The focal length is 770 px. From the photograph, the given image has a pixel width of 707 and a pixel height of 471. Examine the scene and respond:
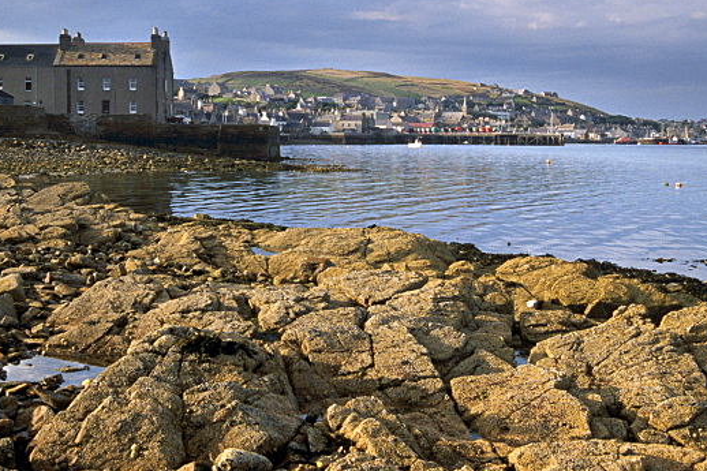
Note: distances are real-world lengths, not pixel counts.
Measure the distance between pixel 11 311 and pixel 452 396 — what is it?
6093mm

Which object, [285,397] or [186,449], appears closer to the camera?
[186,449]

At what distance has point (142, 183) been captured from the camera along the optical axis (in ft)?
122

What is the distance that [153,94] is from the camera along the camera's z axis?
7456cm

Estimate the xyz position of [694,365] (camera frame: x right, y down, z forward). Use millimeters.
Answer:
(3792, 1435, 9076)

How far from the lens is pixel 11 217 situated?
18162 mm

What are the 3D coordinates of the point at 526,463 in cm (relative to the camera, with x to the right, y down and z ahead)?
(139, 184, 653)

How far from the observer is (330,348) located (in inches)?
349

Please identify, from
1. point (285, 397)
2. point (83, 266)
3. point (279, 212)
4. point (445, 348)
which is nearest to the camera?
point (285, 397)

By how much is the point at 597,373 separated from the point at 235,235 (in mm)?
11145

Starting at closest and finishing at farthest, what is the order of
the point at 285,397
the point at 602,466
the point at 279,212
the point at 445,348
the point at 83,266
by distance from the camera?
the point at 602,466
the point at 285,397
the point at 445,348
the point at 83,266
the point at 279,212

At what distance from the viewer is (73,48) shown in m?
75.9

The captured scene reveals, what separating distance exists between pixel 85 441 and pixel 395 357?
145 inches

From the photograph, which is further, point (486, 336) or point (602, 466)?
point (486, 336)

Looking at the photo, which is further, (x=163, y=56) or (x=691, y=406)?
(x=163, y=56)

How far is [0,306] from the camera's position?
33.5 ft

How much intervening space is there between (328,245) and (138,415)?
32.3 ft

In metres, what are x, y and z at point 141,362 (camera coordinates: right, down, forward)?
(-2.07, 1.23, 7.42)

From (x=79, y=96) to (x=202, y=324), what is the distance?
234 ft

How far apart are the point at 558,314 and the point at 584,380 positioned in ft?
9.67

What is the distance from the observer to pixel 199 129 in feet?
218

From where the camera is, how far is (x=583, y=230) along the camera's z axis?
2857 cm

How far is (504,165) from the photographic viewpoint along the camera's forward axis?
79.6 meters
